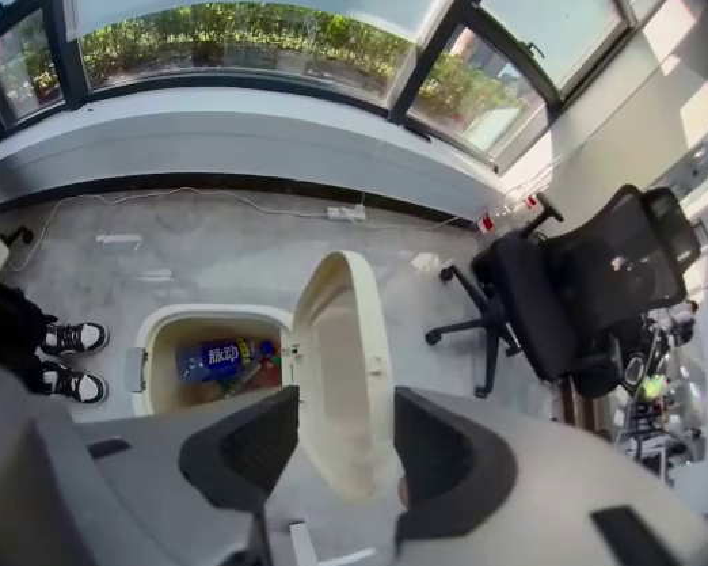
Prompt: Using depth, how far is the spot at (471,137) from the spot at (480,164) in millimetres? Just the number.
Response: 200

Prompt: Say the depth of the spot at (175,249). (Unit: millimetres) Just the number.
Response: 628

Prompt: how much deeper in the frame is the spot at (471,137) than the spot at (524,307)
(Unit: millimetres) Just the number.
Response: 575

Prompt: Find the depth of the spot at (488,171). (Unit: millimetres) Just the number.
Response: 1117

Prompt: Is the distance from the camera to the spot at (248,359) smaller than the distance from the camera to the spot at (510,170)? Write 1 for yes and 0 for no.
Response: 1

Prompt: How far would I have to move to get from the spot at (510,170) to the spot at (488,171) in a straight line in millimetres? Just the number.
Response: 174

